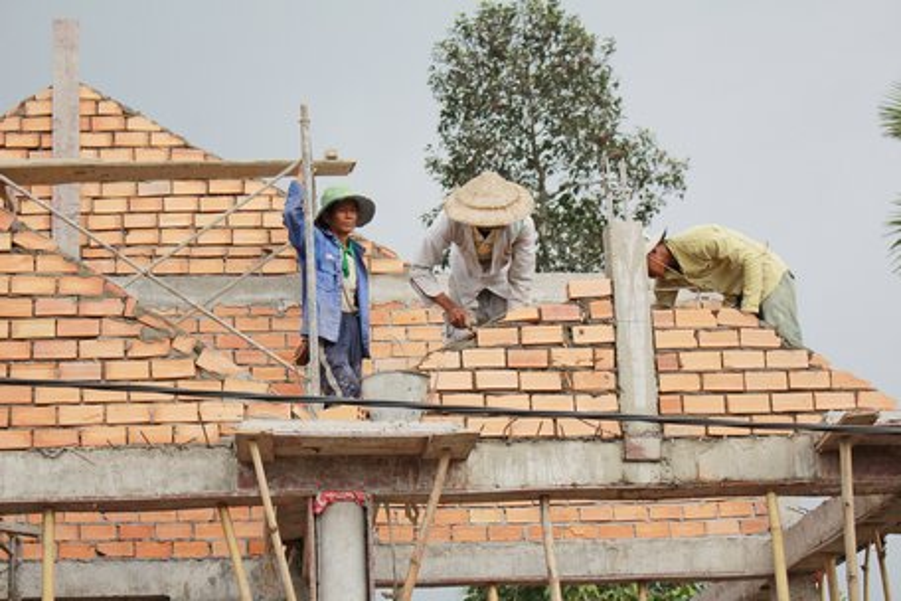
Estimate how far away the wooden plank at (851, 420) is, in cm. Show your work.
Edge pixels: (818, 450), (877, 411)
Actual span ≈ 32.2 cm
Span in pixels = √((877 - 818)² + (450 - 411)²) = 71 px
Focal length ≈ 2500 px
Depth = focal length × actual span / span in pixels = 2500 × 32.2 / 71 = 1133.8 cm
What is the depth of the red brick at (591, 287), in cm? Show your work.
Edge pixels: (566, 290), (611, 287)
Actual span ≈ 21.3 cm
Span in pixels = √((611 - 566)² + (290 - 287)²) = 45 px
Depth = focal length × actual span / span in pixels = 2500 × 21.3 / 45 = 1183.3 cm
